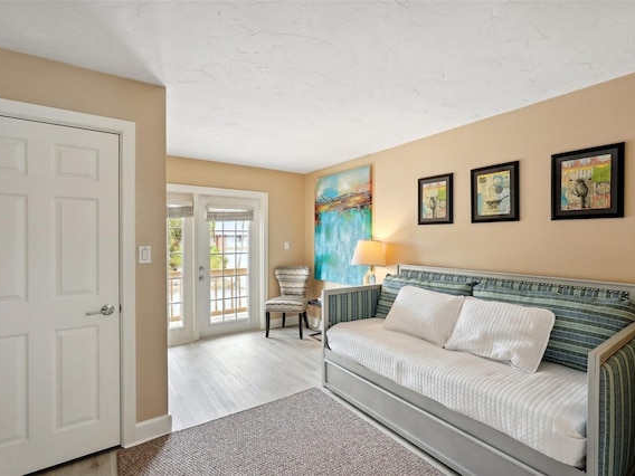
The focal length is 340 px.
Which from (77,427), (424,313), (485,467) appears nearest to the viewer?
(485,467)

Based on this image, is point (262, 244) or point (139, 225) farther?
point (262, 244)

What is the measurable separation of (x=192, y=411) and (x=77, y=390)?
0.85 metres

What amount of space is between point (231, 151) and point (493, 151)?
2770mm

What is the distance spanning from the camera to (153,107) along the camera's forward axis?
2330mm

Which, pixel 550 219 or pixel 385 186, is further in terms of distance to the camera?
pixel 385 186

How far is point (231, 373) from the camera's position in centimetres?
335

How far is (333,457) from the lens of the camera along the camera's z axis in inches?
81.2

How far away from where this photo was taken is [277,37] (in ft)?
5.76

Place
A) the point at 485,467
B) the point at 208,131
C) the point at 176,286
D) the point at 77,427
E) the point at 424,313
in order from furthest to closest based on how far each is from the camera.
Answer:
the point at 176,286 > the point at 208,131 > the point at 424,313 > the point at 77,427 > the point at 485,467

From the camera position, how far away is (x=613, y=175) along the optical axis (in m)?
2.09

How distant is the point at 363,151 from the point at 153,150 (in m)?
2.33

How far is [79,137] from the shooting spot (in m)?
2.10

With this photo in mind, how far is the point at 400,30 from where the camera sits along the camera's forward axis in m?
1.67

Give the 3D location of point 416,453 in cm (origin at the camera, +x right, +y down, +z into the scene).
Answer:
(62, 133, 208)

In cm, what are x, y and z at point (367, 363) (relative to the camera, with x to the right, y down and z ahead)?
(37, 93, 250)

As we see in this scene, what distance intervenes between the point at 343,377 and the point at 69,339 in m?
1.90

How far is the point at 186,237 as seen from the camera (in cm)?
437

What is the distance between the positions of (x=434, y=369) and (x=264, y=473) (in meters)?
1.14

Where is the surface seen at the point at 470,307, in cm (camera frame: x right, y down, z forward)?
(109, 50, 239)

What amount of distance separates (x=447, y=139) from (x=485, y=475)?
102 inches

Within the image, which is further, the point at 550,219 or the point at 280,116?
the point at 280,116

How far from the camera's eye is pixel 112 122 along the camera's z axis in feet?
7.17
